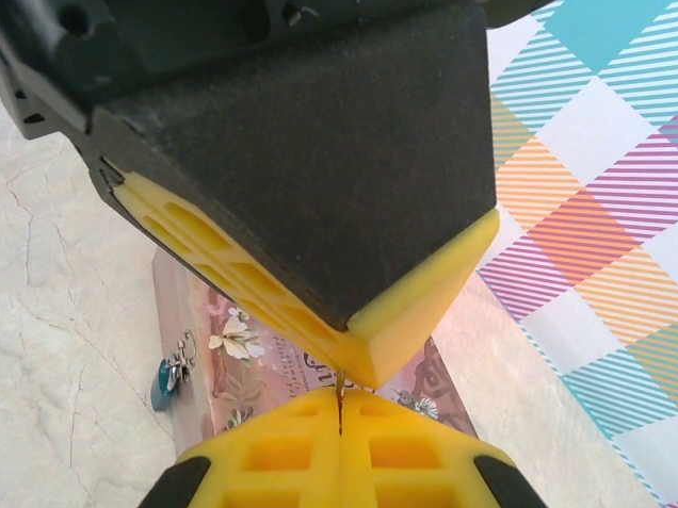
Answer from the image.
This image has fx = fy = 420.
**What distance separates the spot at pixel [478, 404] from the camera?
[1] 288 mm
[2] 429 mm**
2

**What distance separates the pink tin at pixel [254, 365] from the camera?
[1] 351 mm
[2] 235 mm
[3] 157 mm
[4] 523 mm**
2

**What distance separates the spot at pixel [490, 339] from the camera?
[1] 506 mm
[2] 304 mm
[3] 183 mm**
1

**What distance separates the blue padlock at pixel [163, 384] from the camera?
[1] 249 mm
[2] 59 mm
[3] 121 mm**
1

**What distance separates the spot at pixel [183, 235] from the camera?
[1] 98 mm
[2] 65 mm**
2

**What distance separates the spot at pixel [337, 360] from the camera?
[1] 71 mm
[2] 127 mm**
1

